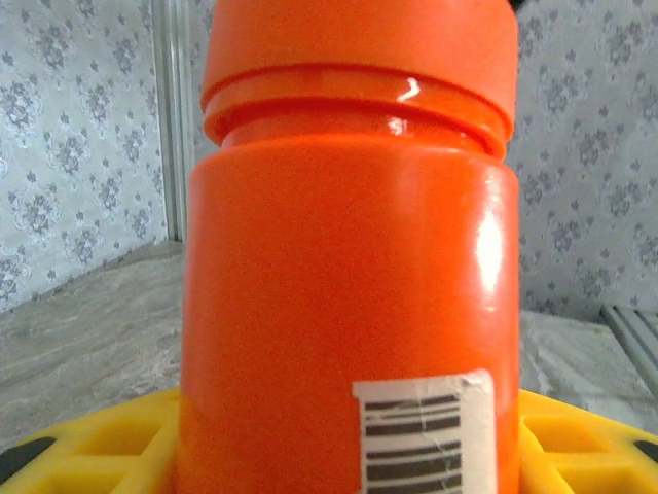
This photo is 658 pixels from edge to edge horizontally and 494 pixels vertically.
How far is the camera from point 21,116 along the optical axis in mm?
462

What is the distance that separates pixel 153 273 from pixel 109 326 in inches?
5.58

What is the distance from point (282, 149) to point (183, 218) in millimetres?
753

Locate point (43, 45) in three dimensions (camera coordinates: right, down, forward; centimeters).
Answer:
(-34.6, -24.0, 47.5)

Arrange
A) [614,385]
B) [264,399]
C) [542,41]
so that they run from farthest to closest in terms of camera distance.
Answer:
1. [542,41]
2. [614,385]
3. [264,399]

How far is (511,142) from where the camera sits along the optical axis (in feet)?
1.889

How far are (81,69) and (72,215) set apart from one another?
19.4cm

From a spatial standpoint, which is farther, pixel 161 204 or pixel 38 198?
pixel 161 204

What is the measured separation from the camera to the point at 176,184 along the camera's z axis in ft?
2.380

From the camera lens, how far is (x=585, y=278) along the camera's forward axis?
0.607 metres

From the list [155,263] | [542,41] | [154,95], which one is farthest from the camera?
[154,95]

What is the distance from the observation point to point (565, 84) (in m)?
0.536

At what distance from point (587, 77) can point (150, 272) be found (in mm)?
661

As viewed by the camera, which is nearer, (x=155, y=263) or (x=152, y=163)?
(x=155, y=263)

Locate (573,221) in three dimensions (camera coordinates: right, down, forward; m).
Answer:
(0.351, -0.038, 0.587)

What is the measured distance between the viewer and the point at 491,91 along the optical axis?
57 millimetres

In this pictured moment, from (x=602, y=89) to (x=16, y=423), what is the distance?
2.410 ft

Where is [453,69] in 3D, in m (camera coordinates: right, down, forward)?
(0.016, -0.023, 0.053)

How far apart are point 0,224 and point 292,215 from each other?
0.559 meters

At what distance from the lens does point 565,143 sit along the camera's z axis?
0.558m

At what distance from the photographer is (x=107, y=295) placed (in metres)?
0.519

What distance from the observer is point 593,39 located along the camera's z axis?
0.511 meters
